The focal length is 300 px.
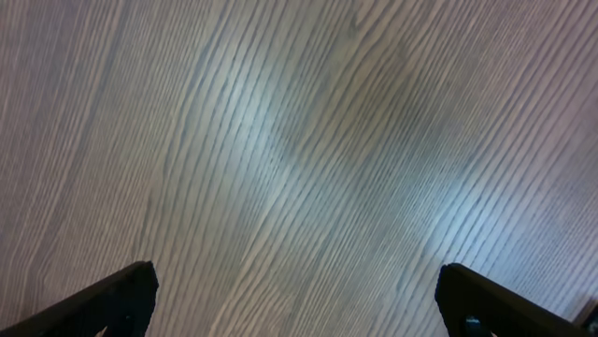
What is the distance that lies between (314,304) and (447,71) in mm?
282

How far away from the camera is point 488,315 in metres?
0.07

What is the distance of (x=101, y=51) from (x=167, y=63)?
68 millimetres

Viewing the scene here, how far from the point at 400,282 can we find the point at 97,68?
389 millimetres

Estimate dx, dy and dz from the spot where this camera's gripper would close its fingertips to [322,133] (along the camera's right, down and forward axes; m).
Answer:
(0.027, -0.069, 0.210)

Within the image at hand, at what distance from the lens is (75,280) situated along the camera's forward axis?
35.3 cm

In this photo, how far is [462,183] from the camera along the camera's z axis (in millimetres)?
308

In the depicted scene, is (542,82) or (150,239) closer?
(542,82)

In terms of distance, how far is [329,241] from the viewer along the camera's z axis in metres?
0.33

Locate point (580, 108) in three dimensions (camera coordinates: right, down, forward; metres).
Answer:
(0.273, -0.057, 0.288)

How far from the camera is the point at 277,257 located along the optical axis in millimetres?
334

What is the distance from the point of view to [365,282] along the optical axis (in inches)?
13.18

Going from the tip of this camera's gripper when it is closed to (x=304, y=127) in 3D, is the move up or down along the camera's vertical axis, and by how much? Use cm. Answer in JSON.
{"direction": "up", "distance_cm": 7.4}

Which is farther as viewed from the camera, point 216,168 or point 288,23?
point 216,168

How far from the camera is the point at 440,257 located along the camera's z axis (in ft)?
1.06

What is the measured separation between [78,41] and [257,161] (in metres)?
0.21

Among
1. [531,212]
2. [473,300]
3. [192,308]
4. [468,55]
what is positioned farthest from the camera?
[192,308]

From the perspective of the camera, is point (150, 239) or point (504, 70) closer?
point (504, 70)

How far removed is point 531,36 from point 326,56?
189mm

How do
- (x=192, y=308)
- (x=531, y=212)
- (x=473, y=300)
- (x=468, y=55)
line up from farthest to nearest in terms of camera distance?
(x=192, y=308) → (x=531, y=212) → (x=468, y=55) → (x=473, y=300)

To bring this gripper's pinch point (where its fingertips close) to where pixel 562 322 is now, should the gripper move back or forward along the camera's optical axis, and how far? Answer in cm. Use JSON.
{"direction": "back", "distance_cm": 3.6}

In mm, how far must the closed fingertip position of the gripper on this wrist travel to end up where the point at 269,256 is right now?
249

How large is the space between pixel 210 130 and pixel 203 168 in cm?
4.0

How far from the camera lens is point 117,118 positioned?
12.27 inches

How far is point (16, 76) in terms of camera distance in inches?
12.14

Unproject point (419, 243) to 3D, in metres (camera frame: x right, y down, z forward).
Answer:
(0.131, 0.082, 0.323)

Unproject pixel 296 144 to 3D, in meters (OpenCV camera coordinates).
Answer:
(0.000, -0.023, 0.308)
